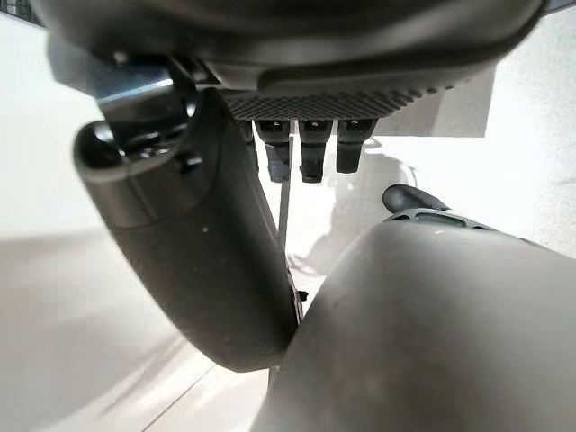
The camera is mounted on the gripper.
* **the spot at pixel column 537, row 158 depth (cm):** 54.5
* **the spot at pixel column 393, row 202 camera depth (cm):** 57.0
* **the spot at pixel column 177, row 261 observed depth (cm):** 5.7
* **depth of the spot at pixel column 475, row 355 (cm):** 6.2
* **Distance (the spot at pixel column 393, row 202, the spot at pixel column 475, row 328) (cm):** 53.6
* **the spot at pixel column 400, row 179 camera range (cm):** 60.8
